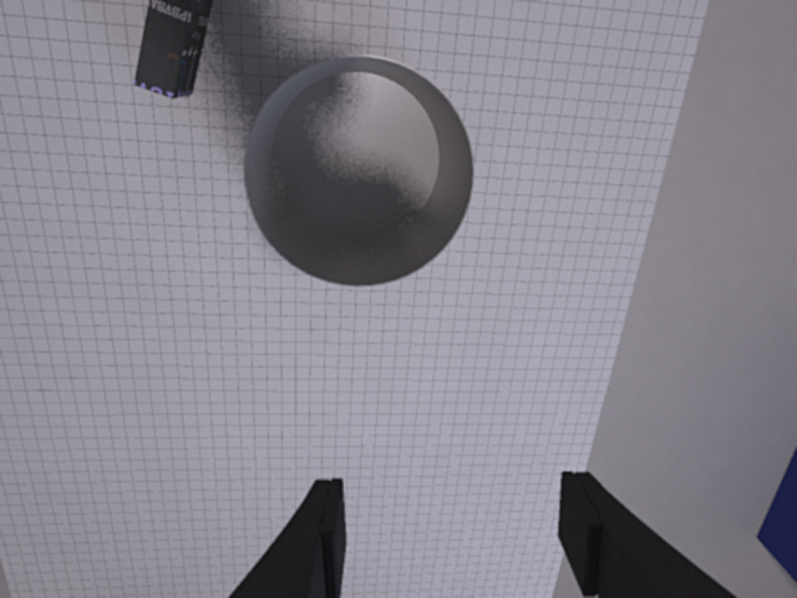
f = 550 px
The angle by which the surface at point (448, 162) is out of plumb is 14 deg.
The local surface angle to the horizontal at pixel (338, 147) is 0 deg.
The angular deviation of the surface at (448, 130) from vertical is 10 deg.
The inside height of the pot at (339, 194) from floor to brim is 2.6 inches.
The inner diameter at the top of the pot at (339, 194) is 5.6 inches.
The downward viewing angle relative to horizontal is 65 deg.
